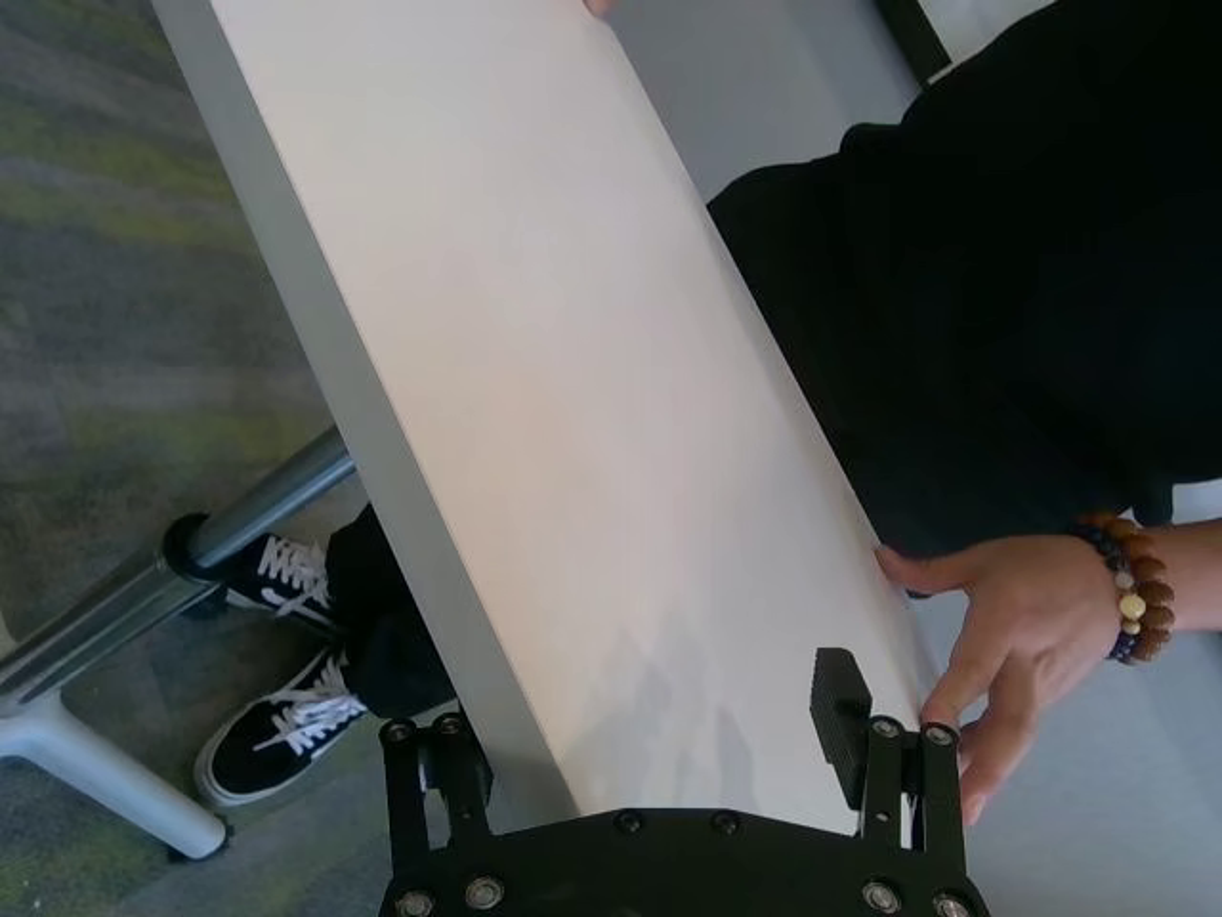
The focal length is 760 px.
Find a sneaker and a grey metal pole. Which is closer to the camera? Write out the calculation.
Sneaker: at (291, 726), depth ≈ 87.7 cm
Grey metal pole: at (146, 591), depth ≈ 50.3 cm
Comparison: 50.3 < 87.7
Closer: grey metal pole
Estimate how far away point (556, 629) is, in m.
0.160
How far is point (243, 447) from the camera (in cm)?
107.0
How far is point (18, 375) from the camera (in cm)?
86.7
